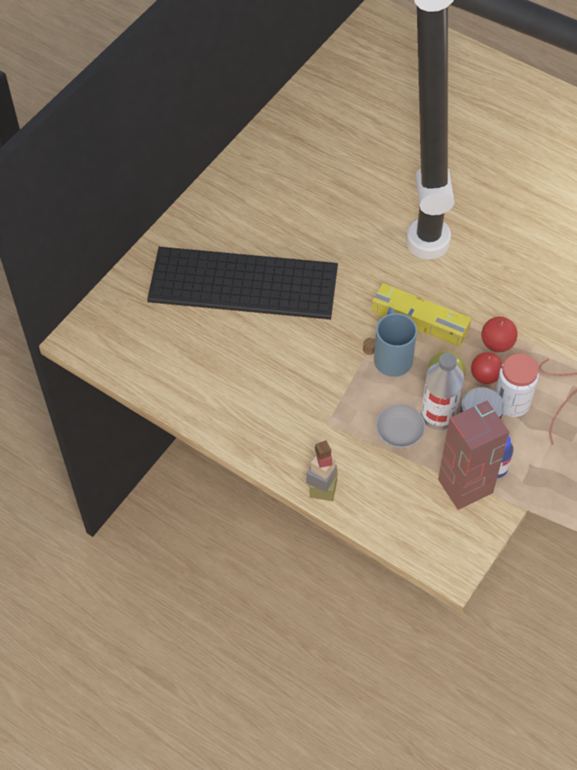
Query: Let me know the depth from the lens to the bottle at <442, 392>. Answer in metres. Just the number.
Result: 2.33
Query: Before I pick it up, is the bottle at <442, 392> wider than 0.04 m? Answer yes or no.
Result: yes
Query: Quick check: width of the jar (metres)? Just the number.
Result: 0.06
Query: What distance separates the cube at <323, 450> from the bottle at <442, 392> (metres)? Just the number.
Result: 0.25
